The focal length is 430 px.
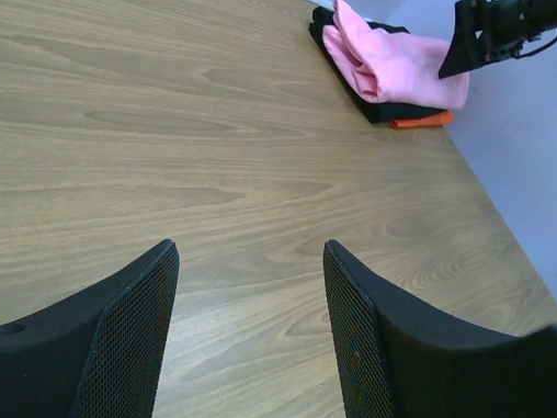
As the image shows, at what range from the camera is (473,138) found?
2.712 feet

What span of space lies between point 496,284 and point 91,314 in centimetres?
64.9

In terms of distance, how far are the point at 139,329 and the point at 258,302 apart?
0.248 metres

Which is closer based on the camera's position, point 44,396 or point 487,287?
point 44,396

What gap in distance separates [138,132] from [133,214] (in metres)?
0.083

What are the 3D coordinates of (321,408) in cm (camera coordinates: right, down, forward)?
(3.3, 15.4, 33.4)

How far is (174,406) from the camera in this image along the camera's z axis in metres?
0.268

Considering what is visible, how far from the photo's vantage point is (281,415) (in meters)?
0.310

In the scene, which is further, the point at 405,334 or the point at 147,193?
the point at 147,193

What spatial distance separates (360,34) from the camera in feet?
2.160

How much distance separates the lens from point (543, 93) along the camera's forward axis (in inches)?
29.26

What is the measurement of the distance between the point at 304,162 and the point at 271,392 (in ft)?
0.841

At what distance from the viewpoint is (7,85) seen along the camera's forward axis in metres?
0.307

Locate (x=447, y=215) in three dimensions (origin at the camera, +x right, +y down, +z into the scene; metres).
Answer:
(0.252, 0.010, 0.644)

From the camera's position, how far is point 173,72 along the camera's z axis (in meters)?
0.430

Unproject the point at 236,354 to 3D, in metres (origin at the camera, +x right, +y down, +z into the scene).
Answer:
(-0.031, 0.106, 0.312)

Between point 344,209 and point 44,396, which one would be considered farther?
point 344,209

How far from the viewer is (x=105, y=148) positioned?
13.09 inches

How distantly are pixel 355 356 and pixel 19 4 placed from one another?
405mm

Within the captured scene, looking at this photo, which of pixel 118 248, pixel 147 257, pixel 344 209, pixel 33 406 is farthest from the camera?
pixel 344 209

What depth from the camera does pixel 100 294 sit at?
95mm

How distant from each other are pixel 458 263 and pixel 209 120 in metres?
0.388

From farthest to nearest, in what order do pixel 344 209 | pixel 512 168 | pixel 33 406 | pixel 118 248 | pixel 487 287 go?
pixel 512 168, pixel 487 287, pixel 344 209, pixel 118 248, pixel 33 406
